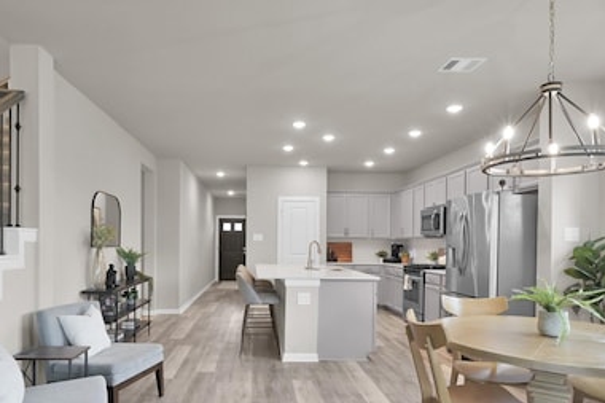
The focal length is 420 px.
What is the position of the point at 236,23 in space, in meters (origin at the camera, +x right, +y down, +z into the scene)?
(-0.47, -1.19, 2.99)

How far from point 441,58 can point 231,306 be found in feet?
19.6

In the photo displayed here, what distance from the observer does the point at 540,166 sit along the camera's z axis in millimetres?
4858

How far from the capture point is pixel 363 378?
13.0ft

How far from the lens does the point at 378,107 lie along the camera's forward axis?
4955 mm

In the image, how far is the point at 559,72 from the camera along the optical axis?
4.24m

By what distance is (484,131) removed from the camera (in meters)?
6.02

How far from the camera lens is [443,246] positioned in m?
7.73

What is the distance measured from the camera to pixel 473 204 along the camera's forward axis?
5.22 meters

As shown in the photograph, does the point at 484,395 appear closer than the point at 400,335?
Yes

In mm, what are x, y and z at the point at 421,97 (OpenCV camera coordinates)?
(1161, -1023, 4710)

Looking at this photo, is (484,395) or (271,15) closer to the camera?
(484,395)

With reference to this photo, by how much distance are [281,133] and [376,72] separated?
207 cm

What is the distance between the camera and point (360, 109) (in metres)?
4.97

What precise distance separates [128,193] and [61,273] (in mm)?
2230

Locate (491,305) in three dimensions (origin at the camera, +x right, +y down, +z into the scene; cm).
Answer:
(136, 79, 331)

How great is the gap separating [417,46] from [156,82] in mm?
2254

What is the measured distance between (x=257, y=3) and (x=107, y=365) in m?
2.54

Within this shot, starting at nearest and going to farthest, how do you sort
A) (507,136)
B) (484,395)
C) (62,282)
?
(484,395), (507,136), (62,282)

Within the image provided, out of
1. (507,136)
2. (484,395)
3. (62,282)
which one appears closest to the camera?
(484,395)

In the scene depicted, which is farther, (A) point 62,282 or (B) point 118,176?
(B) point 118,176

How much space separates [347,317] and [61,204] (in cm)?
312

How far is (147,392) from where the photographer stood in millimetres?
3306
